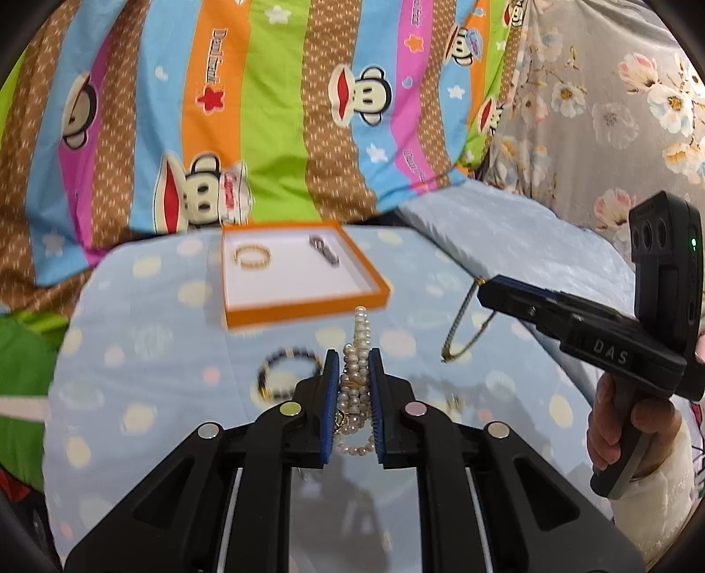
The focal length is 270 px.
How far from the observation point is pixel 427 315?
0.371m

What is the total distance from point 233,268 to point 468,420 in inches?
14.28

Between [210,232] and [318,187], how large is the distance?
0.871 ft

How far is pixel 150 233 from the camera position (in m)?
0.416

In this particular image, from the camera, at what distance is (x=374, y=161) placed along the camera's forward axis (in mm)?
654

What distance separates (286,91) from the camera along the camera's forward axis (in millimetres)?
502

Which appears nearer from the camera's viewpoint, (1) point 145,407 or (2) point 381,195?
(1) point 145,407

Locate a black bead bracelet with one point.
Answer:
[289,370]

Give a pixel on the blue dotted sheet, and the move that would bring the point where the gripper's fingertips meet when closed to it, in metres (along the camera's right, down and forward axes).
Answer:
(154,353), offset (-0.215, 0.038, 0.102)

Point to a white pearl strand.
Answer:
[360, 331]

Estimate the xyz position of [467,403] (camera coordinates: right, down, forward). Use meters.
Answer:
(0.128, 0.131, 0.263)

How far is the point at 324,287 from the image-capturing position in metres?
0.379

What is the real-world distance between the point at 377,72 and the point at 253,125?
1.299 feet

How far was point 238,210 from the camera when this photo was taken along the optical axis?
19.85 inches

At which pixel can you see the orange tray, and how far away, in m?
[304,310], 0.309 m

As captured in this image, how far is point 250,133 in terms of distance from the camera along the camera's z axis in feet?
1.596

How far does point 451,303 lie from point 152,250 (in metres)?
0.500

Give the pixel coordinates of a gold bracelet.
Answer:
[252,257]

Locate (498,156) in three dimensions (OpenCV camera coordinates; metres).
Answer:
(0.685, -0.608, 1.037)

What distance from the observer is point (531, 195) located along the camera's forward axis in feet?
3.325

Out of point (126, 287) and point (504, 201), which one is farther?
point (504, 201)

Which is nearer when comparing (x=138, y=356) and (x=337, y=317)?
(x=138, y=356)
